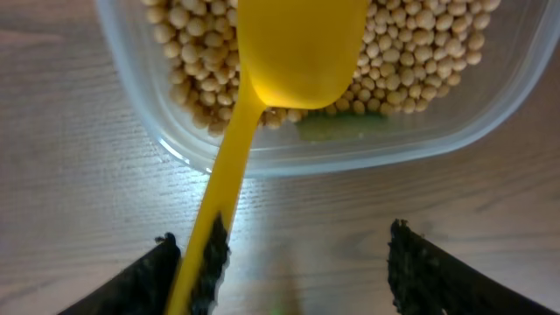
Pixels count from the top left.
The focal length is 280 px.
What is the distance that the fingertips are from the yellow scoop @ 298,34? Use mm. The fingertips are 73 millimeters from the yellow scoop @ 298,34.
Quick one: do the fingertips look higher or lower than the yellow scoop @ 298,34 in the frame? In the frame, the fingertips appear lower than the yellow scoop @ 298,34.
